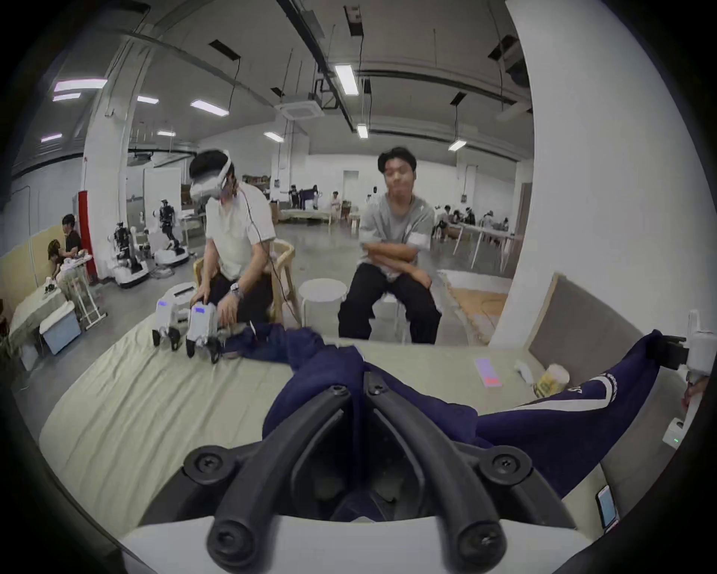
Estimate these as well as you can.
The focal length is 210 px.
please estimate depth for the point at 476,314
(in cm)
About 198.9 cm.
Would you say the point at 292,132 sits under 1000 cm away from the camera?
yep
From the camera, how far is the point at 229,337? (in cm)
70.8 cm, roughly.
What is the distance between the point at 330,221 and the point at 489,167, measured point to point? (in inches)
233.8 in or so.
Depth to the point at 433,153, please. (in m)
Estimated at 6.112 m.
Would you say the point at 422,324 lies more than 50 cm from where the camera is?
yep
